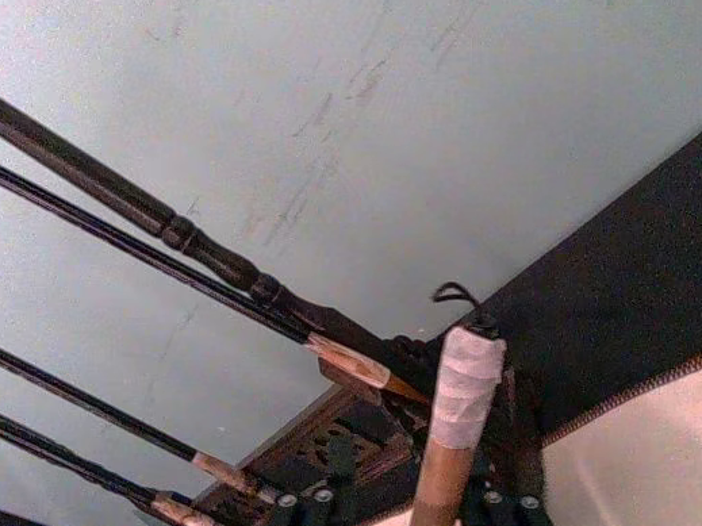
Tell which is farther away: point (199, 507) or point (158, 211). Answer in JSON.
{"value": "point (199, 507)"}
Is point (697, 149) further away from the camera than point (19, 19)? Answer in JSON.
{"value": false}
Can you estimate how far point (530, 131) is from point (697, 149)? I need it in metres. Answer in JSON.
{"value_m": 0.092}
